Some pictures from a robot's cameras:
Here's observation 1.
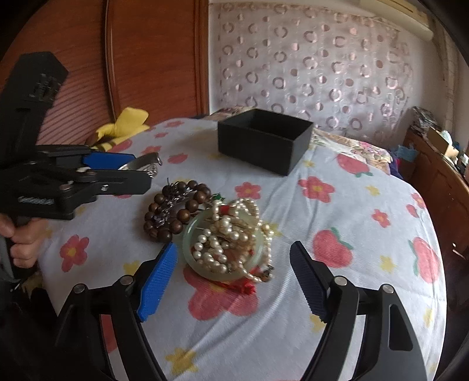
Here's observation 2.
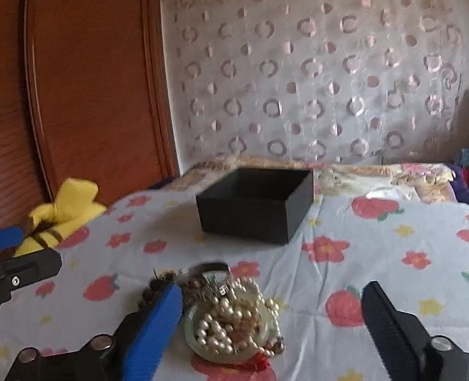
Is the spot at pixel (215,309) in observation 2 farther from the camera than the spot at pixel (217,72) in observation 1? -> No.
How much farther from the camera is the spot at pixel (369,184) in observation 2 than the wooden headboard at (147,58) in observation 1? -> 18.0 in.
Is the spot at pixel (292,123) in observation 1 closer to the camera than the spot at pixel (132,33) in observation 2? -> Yes.
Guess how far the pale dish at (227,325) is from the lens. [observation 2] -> Roughly 8.4 in.
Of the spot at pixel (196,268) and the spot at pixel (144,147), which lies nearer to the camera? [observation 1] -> The spot at pixel (196,268).
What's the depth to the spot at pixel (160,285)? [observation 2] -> Roughly 10.6 in.
